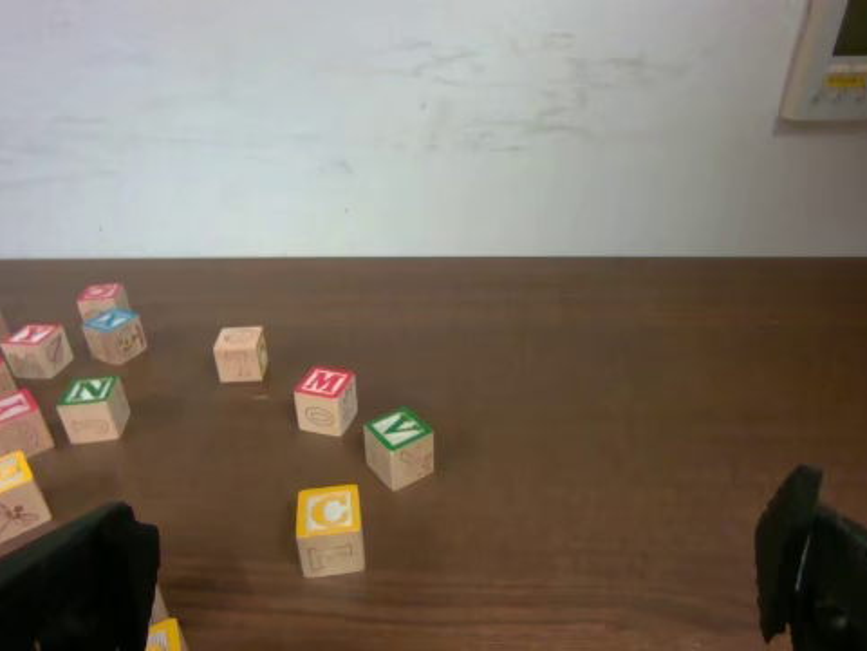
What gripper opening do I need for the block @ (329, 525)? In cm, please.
approx. 3.1 cm

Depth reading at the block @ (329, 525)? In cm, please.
approx. 27.9 cm

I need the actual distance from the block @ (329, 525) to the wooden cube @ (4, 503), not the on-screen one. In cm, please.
approx. 17.4 cm

